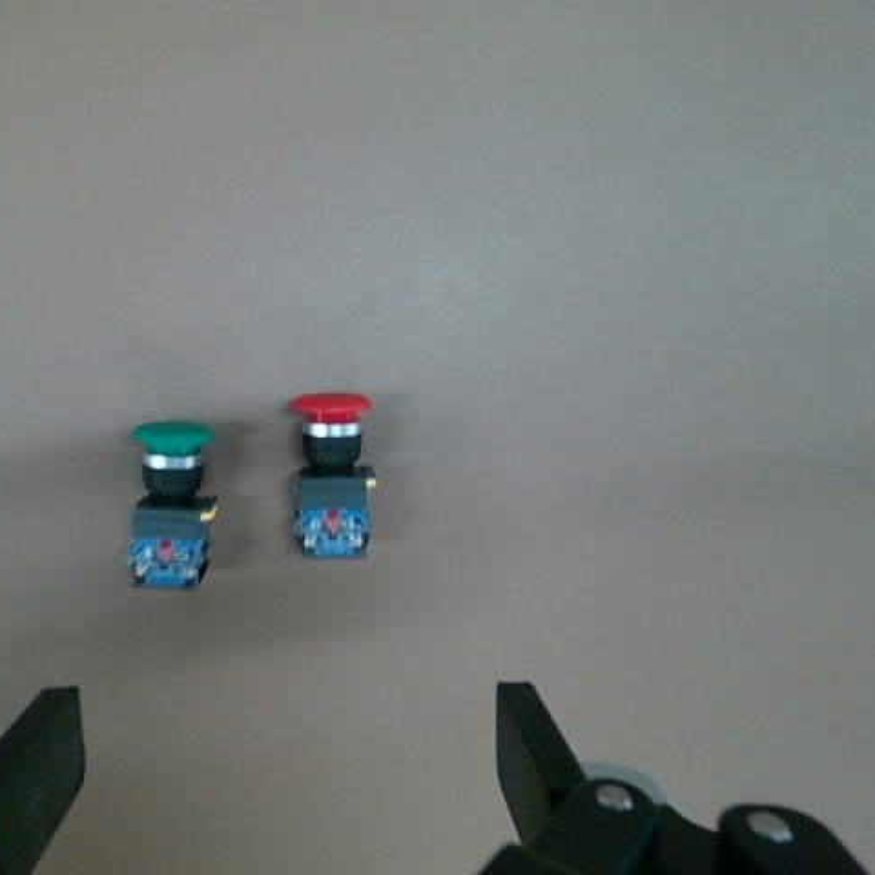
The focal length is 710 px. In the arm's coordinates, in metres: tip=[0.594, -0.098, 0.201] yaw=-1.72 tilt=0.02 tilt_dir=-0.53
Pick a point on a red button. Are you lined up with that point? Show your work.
Red button: at (332, 469)
Spot straight below the gripper: (307, 525)
Error right in the image ≈ 0.012 m
Error up in the image ≈ 0.027 m
Image right, in the arm's axes = (cos(yaw), sin(yaw)) = (cos(-1.72), sin(-1.72)) = (-0.149, -0.989)
Image up, in the arm's axes = (-sin(yaw), cos(yaw)) = (0.989, -0.149)
Move = error right * image right + error up * image up = 0.012 * (-0.149, -0.989) + 0.027 * (0.989, -0.149) = (0.025, -0.016) m
Target = tip + move = (0.594, -0.098) + (0.025, -0.016) = (0.619, -0.114) m
Length of the move = sqrt(0.025^2 + (-0.016)^2) = 0.030 m
Lined up (within 0.02 m)? 0.030 >= 0.02, so no
